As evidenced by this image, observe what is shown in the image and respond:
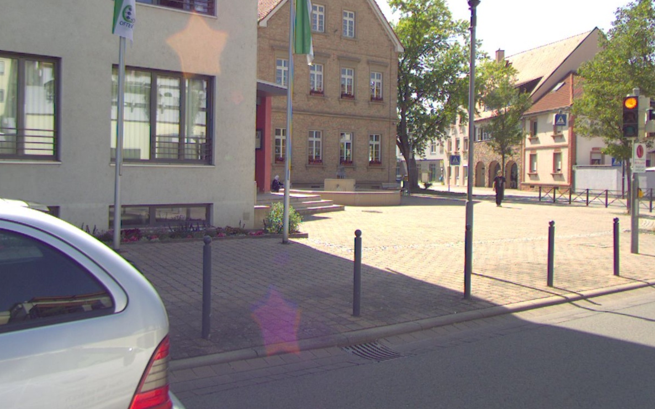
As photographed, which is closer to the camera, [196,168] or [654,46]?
[196,168]

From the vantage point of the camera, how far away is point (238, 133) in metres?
12.4

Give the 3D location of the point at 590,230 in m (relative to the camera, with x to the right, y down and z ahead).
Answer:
(6.83, 0.64, 15.41)

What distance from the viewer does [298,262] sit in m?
8.52

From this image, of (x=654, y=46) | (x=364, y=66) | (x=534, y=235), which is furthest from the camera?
(x=364, y=66)

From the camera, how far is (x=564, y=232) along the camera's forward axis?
14717mm

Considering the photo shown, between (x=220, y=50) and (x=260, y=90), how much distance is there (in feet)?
25.6

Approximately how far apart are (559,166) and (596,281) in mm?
44377

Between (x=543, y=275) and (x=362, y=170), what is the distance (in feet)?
95.5

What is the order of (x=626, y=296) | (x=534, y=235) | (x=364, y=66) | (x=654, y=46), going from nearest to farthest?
(x=626, y=296)
(x=534, y=235)
(x=654, y=46)
(x=364, y=66)

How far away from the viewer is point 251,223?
12.9 meters

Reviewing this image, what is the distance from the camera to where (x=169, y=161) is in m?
11.4

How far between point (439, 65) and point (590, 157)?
16318 millimetres

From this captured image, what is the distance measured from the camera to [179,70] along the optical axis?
38.2 ft

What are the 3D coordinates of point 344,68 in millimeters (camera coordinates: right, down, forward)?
(1038, -8678, 35893)

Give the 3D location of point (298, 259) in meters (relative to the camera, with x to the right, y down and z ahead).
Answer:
(-0.48, 0.83, 8.69)

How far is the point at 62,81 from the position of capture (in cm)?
988

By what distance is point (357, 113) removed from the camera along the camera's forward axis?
36.4 meters

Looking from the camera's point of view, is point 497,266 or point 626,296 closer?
point 626,296

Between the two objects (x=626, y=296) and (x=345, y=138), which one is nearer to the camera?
(x=626, y=296)

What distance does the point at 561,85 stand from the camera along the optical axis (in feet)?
171

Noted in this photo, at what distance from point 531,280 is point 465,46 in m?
3.53

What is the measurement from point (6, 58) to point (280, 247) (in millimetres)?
6336
